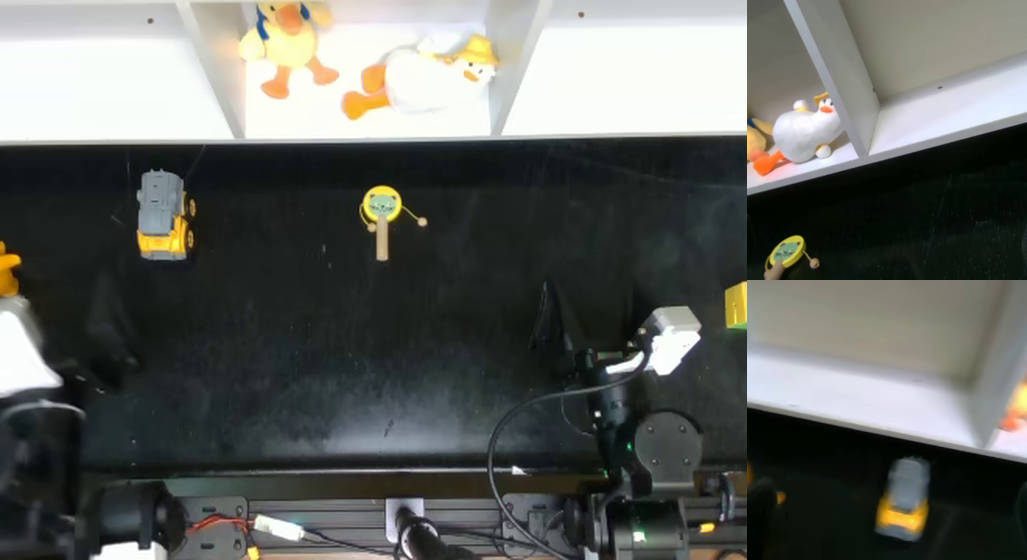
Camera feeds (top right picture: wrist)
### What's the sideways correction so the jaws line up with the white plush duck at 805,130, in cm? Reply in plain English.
I need to move sideways to line up with the white plush duck at 805,130, and the move is 9.9 centimetres left.

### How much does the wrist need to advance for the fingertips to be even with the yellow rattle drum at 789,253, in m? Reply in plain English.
Ignoring sideways offset, the yellow rattle drum at 789,253 is ahead of the fingertips along the tool axis by 0.156 metres.

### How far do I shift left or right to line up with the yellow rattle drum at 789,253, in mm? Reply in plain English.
Seen from the wrist camera, the yellow rattle drum at 789,253 is offset from the fingertips by 116 millimetres left.

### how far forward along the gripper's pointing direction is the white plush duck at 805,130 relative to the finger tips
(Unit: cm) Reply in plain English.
Depth-wise, along the approach, the white plush duck at 805,130 lies in front of the fingers by 24.4 centimetres.

